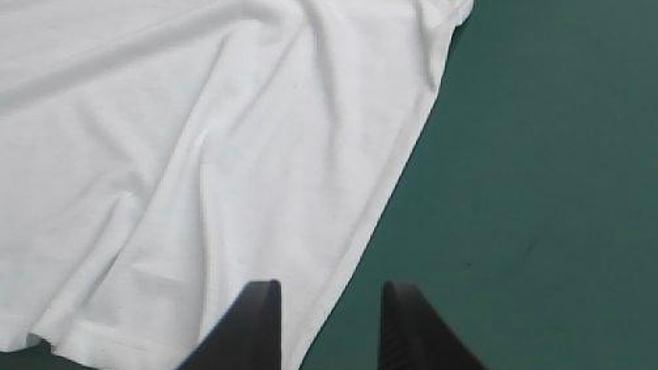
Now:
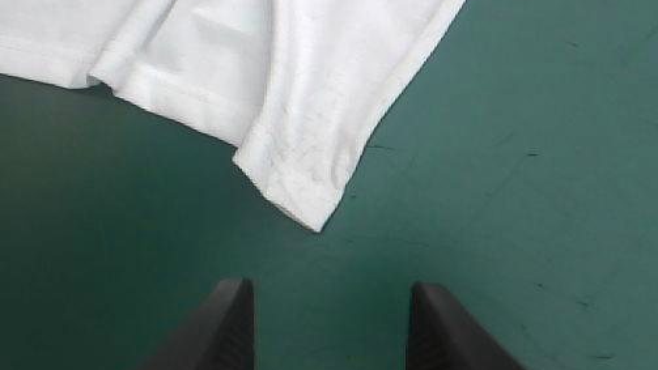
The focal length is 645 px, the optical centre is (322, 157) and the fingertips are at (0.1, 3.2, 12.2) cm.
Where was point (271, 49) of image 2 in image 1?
[204, 292]
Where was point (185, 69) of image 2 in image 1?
[122, 321]
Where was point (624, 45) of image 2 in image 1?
[509, 261]
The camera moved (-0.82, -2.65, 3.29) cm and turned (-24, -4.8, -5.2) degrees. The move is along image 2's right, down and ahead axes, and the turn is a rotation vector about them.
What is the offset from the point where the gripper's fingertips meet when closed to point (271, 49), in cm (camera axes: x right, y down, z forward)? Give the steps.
In image 1: (204, 292)
Lens distortion: small
Corrected for the turn = (204, 292) rotated by (24, 4.8, 5.2) degrees = (260, 9)
Parallax in y = 9 − 49 = -40 px
Pixels from centre = 9 − 157 = -148 px
Depth = (focal length × move down − pixels from centre × move ahead) / parallax = (645 × (-2.65) − (-148) × 3.29) / (-40) = (-1709.25 − (-486.92)) / (-40) = -1222.33 / (-40) = 30.6 cm
Right of the camera = (x − centre x) × depth / focal length = (271 − 322) × 30.6 / 645 = -2.4 cm
Down from the camera = (y − centre y) × depth / focal length = (49 − 157) × 30.6 / 645 = -5.1 cm
Offset = (right, down, depth) − fingertips = (-2.4, -5.1, 30.6) − (0.1, 3.2, 12.2) = (-2.5, -8.3, 18.4) cm
Would closing now pinch that exact spot? no
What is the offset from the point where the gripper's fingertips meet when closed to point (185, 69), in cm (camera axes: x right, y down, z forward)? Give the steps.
In image 1: (122, 321)
Lens distortion: small
Corrected for the turn = (122, 321) rotated by (24, 4.8, 5.2) degrees = (181, 30)
Parallax in y = 30 − 69 = -39 px
Pixels from centre = 30 − 157 = -127 px
Depth = (focal length × move down − pixels from centre × move ahead) / parallax = (645 × (-2.65) − (-127) × 3.29) / (-39) = (-1709.25 − (-417.83)) / (-39) = -1291.42 / (-39) = 33.1 cm
Right of the camera = (x − centre x) × depth / focal length = (185 − 322) × 33.1 / 645 = -7.0 cm
Down from the camera = (y − centre y) × depth / focal length = (69 − 157) × 33.1 / 645 = -4.5 cm
Offset = (right, down, depth) − fingertips = (-7.0, -4.5, 33.1) − (0.1, 3.2, 12.2) = (-7.1, -7.7, 20.9) cm
Would closing now pinch that exact spot? no
